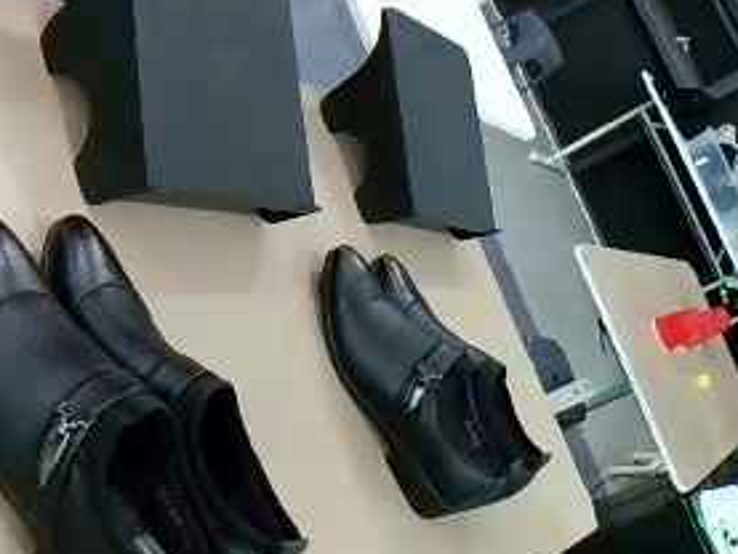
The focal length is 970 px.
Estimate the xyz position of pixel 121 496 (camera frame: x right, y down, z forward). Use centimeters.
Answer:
(-13.6, 11.5, 50.0)

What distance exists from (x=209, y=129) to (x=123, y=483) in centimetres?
31.8

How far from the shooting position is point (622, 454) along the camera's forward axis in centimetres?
213.4

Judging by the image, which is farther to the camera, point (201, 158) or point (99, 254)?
point (201, 158)

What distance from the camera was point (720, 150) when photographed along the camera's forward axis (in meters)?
4.651

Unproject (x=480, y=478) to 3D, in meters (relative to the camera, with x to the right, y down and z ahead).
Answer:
(0.095, 0.175, 0.827)

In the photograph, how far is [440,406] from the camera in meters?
0.841

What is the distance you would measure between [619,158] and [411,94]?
435.2cm

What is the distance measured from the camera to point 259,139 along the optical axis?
79.1 cm

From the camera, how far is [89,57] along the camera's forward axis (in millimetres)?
706

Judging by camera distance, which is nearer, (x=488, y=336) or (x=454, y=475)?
(x=454, y=475)

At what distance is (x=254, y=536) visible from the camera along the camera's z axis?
54.7cm

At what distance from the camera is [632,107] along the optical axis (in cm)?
511.8

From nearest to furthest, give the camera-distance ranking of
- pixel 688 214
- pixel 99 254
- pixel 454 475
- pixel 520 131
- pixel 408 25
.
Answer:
pixel 99 254 → pixel 454 475 → pixel 408 25 → pixel 520 131 → pixel 688 214

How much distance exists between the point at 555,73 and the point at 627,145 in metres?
0.627

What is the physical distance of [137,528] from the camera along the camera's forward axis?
1.634ft

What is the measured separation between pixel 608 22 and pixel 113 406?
519.1 centimetres

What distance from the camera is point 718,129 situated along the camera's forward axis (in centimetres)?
470.6

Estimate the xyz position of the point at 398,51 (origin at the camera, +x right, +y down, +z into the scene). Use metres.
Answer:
(0.028, -0.250, 1.057)

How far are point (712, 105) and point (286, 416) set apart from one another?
4.580m

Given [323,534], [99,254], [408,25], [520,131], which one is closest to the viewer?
[99,254]

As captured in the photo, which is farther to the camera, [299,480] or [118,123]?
[299,480]

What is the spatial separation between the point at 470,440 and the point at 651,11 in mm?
4708
